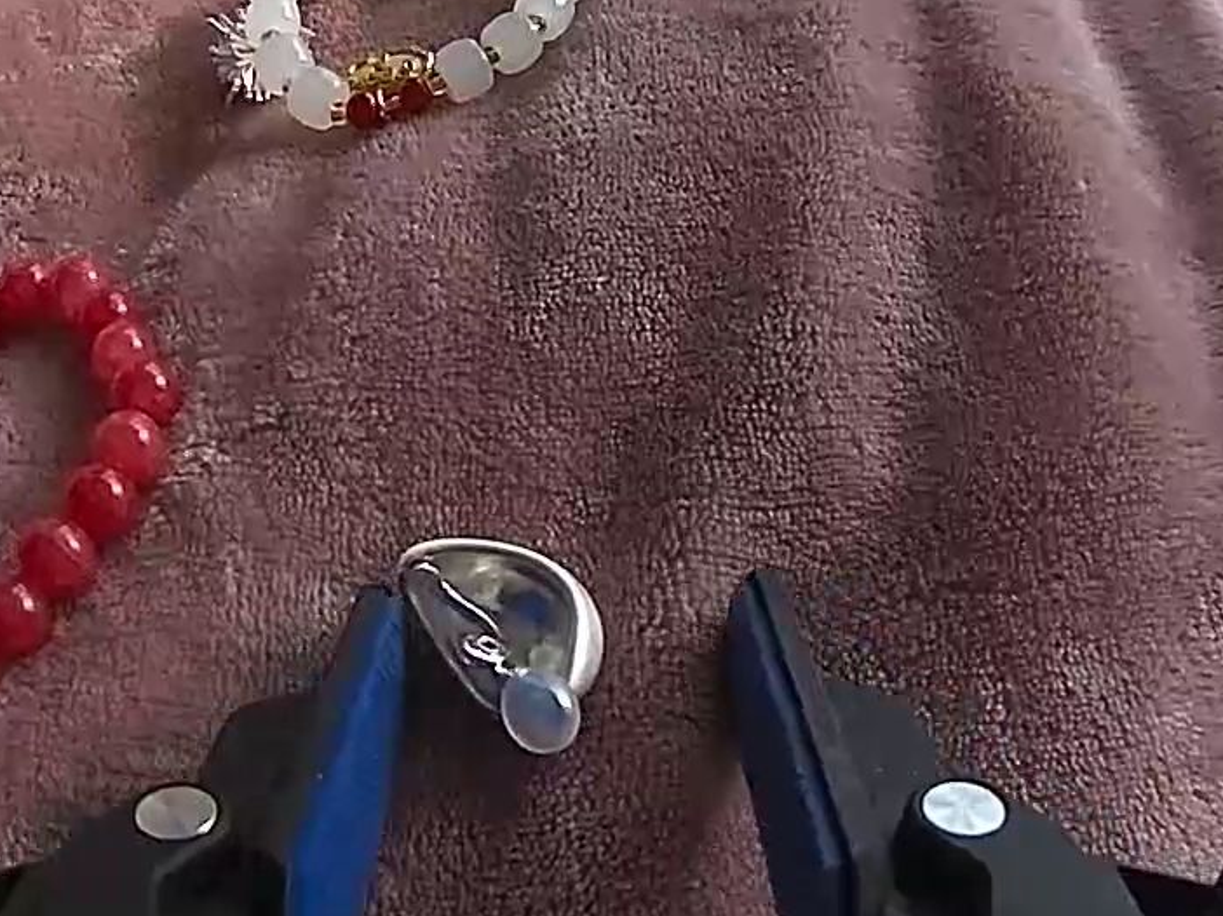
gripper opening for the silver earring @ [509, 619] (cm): 1.7
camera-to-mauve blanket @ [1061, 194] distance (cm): 15.8
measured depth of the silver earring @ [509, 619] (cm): 11.8
